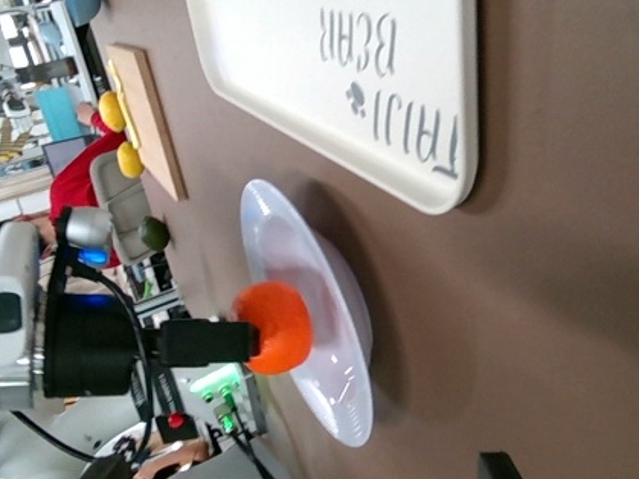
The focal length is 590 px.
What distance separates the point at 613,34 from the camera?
17.2cm

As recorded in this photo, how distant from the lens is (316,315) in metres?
0.494

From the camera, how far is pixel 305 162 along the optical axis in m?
0.438

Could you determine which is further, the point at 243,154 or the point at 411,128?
the point at 243,154

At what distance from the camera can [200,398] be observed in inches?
38.95

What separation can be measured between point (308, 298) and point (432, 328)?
6.60 inches

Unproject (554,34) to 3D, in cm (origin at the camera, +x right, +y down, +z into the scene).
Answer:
(7.8, -6.8, 19.2)

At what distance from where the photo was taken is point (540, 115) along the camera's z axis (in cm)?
21.0

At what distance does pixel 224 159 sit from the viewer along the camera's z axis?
65.1 centimetres

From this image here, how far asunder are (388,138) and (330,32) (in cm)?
7.2

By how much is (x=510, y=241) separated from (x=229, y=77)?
1.135ft

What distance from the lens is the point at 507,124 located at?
22.7 centimetres

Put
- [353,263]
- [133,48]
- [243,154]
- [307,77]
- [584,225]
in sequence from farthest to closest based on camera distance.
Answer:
[133,48]
[243,154]
[353,263]
[307,77]
[584,225]

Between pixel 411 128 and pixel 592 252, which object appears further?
pixel 411 128

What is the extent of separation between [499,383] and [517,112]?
142 millimetres

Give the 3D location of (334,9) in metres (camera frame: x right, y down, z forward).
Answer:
(0.008, -0.123, 0.317)

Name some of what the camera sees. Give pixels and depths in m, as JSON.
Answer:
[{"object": "orange", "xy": [275, 327], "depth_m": 0.460}, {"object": "plate", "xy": [336, 382], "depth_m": 0.484}]

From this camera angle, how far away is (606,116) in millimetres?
184
